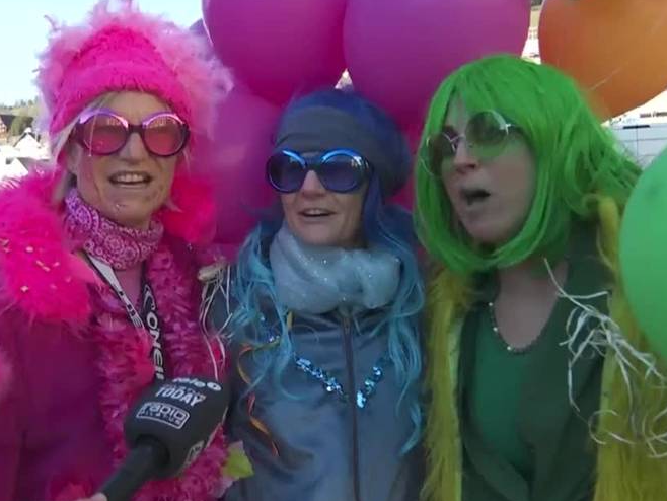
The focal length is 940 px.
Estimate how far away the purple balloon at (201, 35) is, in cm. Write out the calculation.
Edge pixels: (189, 26), (213, 52)
Actual size ~ 10.2 cm
Size in the image = sqrt((213 - 189)**2 + (52 - 26)**2) = 35 px
Distance from the camera = focal length * actual size / size in the image = 940 * 10.2 / 35 = 273.9 cm
